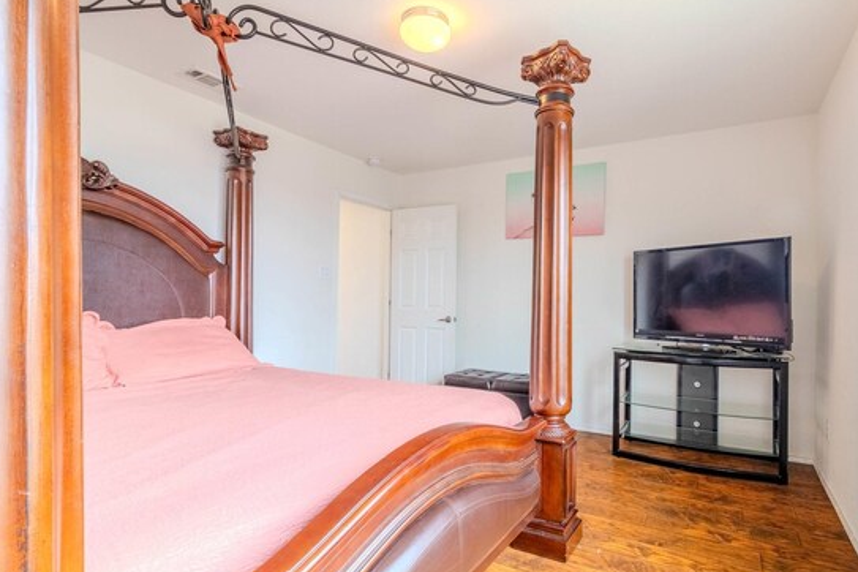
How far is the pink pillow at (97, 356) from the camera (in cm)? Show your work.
Opposite edges: (89, 311), (100, 389)
True size ≈ 33.4 cm
Apparent size = √((100 − 89)² + (389 − 311)²) = 79 px
Focal length ≈ 440 px
Distance = focal length × true size ÷ apparent size = 440 × 33.4 ÷ 79 = 186.0 cm
